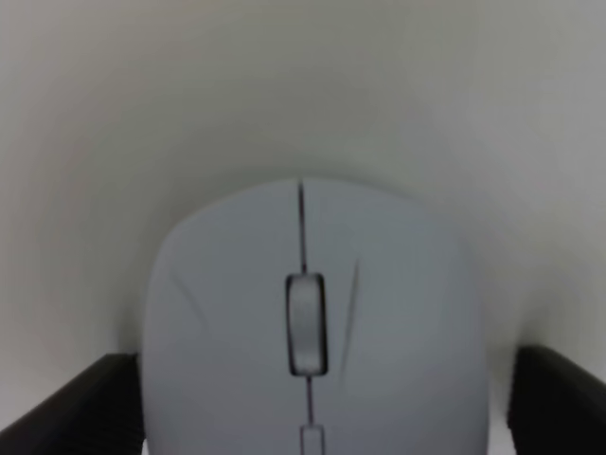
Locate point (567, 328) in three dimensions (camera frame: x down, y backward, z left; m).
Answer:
(0.019, -0.105, -0.048)

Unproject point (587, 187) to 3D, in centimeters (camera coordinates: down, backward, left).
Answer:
(-0.6, -9.6, -4.7)

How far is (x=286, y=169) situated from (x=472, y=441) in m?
0.052

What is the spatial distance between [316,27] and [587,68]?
0.139ft

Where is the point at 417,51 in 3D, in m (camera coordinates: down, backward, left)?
(-0.027, -0.090, -0.018)

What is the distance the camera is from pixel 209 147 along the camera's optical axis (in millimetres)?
96

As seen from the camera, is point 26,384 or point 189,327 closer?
point 189,327

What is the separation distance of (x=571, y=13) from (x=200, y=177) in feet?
0.207

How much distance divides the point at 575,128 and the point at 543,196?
12 millimetres

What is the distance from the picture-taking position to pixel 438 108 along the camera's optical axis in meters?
0.093

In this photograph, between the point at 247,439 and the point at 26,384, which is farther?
the point at 26,384

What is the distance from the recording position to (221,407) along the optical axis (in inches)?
3.50

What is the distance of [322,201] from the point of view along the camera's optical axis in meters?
0.090

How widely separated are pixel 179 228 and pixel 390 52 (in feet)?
0.142

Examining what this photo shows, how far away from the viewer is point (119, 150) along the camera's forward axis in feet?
0.315

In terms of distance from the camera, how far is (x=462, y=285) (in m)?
0.091

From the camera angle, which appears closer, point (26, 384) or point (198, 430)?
point (198, 430)

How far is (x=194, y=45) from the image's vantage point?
0.090 metres

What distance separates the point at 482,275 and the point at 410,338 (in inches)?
0.87

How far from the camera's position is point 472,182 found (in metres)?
0.097

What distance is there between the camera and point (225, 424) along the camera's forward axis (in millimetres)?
89
